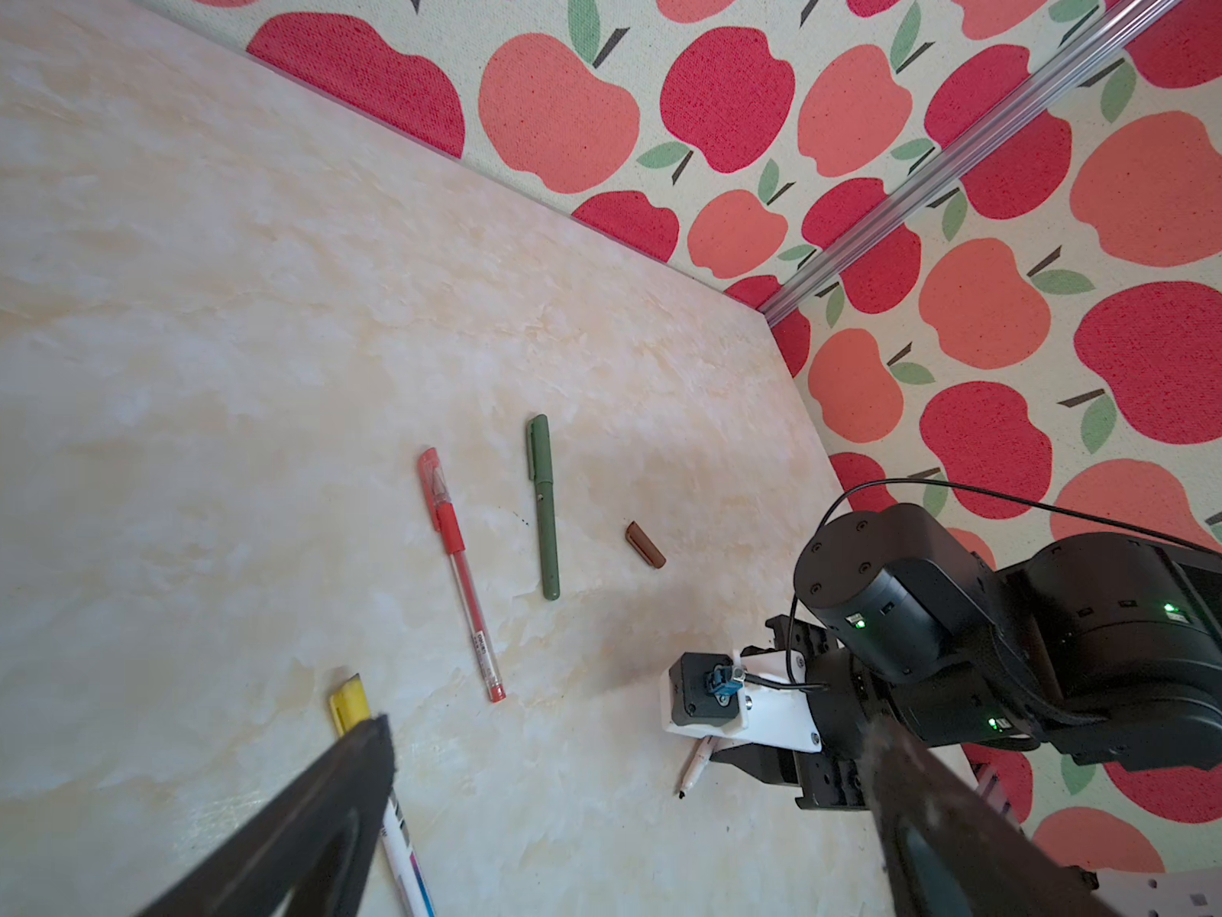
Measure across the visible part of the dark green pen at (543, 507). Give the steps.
Real size ≈ 13.3 cm
Edges: (536, 416), (551, 599)
Size in pixels = sqrt((551 - 536)^2 + (599 - 416)^2) = 184 px
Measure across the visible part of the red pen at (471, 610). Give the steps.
Real size ≈ 14.8 cm
Edges: (424, 452), (499, 700)
Size in pixels = sqrt((499 - 424)^2 + (700 - 452)^2) = 259 px
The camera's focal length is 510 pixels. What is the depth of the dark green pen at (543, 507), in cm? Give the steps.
Distance = focal length * real size / size in pixels = 510 * 13.3 / 184 = 36.9 cm
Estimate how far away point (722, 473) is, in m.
0.578
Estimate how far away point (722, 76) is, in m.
0.579
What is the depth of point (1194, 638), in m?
0.190
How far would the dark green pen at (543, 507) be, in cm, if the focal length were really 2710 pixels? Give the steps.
Distance = focal length * real size / size in pixels = 2710 * 13.3 / 184 = 195.9 cm
